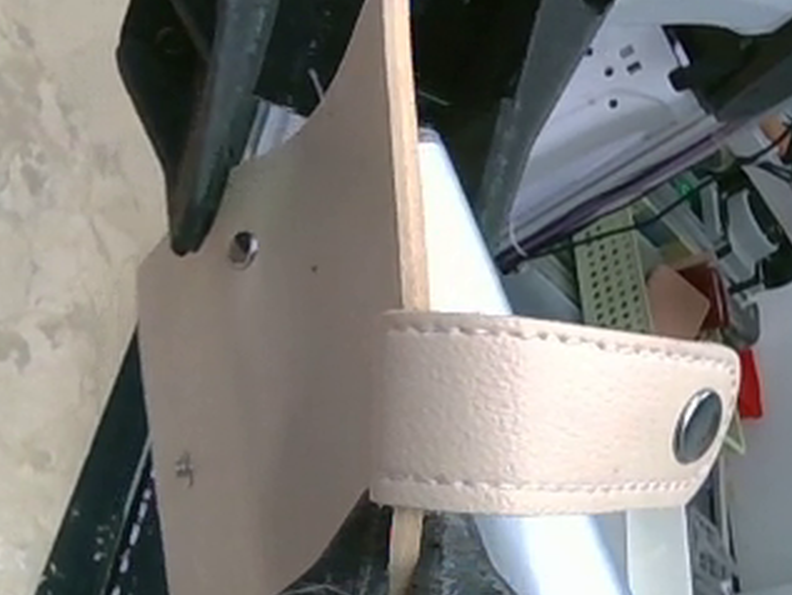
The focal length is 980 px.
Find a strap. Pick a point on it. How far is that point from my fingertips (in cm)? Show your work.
Where the fingertips would meet: pixel (418, 507), depth: about 14.8 cm
Strap: pixel (535, 418), depth: about 10.5 cm
Forward = object depth - fingertip depth = 10.5 - 14.8 = -4.3 cm
Right of the fingertips: about 1.5 cm
Down from the fingertips: about -1.7 cm
Distance = sqrt(forward^2 + right^2 + down^2) = sqrt((-4.3)^2 + 1.5^2 + (-1.7)^2) = 4.9 cm
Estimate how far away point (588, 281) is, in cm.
112.3
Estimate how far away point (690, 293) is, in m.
1.12
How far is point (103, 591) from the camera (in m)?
0.52
